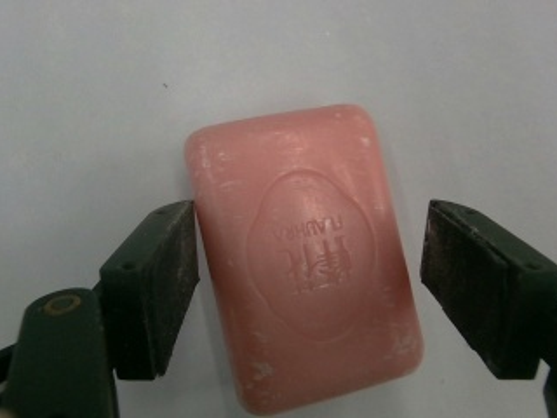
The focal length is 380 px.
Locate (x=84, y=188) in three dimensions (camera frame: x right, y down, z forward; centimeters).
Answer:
(-5.9, -0.6, 11.5)

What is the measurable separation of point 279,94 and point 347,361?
83 mm

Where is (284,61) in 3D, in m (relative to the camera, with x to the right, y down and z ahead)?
(0.002, -0.049, 0.125)

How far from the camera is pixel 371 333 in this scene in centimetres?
9.5

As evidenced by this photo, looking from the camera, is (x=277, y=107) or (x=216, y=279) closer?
(x=216, y=279)

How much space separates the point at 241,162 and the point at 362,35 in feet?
0.23

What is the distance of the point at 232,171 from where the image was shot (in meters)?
0.09

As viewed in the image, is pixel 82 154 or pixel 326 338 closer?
pixel 326 338

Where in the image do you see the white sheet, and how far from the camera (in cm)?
(44, 105), 11.6 cm

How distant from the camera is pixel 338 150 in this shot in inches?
3.74

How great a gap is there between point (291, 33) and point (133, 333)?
10.5 cm

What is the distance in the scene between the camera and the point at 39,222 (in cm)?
11.3

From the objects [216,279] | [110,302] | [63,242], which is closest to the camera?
[110,302]

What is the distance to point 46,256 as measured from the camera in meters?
0.11

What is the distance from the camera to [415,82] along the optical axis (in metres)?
0.13

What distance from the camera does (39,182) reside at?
11.4 cm

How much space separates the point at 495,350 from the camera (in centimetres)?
7.0

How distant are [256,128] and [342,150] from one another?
0.02 m
